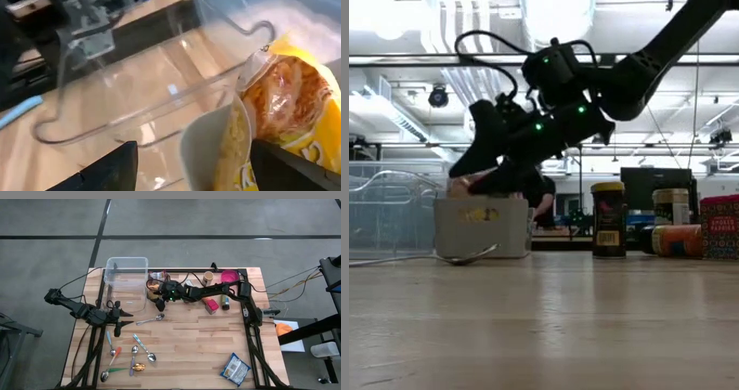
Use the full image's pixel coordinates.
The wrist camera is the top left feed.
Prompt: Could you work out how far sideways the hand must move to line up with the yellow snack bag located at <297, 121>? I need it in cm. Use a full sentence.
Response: The horizontal offset in the image from the tool tip to the yellow snack bag located at <297, 121> is 3.7 cm right.

